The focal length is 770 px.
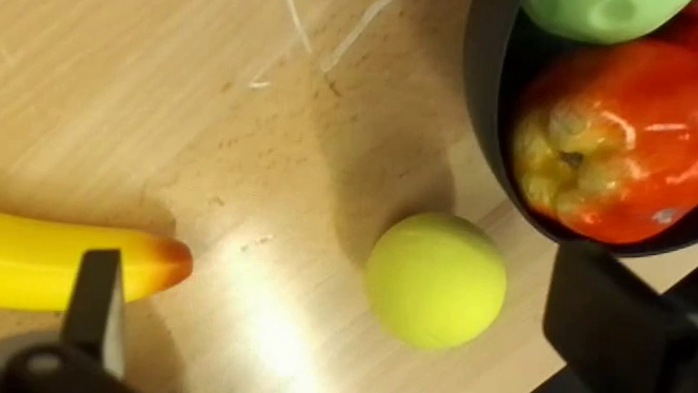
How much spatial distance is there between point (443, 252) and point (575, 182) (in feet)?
0.20

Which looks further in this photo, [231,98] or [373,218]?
[373,218]

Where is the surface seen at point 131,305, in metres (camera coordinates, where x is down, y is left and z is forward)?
(0.048, 0.097, 0.332)

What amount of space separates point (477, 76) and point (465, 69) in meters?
0.02

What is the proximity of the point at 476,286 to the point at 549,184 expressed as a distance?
5.6 cm

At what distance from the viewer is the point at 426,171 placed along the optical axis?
359mm

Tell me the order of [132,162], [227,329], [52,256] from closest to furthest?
[52,256], [132,162], [227,329]

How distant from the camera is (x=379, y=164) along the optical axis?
348 millimetres

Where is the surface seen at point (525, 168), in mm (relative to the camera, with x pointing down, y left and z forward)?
(-10, -63, 296)

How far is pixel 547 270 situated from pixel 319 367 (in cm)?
12.6

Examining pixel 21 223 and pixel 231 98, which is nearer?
pixel 21 223

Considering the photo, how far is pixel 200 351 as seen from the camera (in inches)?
14.03

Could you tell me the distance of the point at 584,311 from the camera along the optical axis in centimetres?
15.3

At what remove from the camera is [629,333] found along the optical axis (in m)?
0.14

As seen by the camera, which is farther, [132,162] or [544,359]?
[544,359]

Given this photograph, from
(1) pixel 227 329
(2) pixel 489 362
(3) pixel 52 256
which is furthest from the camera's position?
(2) pixel 489 362

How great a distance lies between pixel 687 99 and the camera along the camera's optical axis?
290 mm

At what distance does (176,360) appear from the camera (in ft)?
1.16

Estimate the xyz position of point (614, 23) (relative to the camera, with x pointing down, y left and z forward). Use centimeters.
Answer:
(-5.9, -9.1, 29.2)

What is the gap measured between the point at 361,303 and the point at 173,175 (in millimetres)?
118

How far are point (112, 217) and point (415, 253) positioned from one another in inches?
4.99

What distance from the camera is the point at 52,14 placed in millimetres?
271

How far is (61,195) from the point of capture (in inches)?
11.79
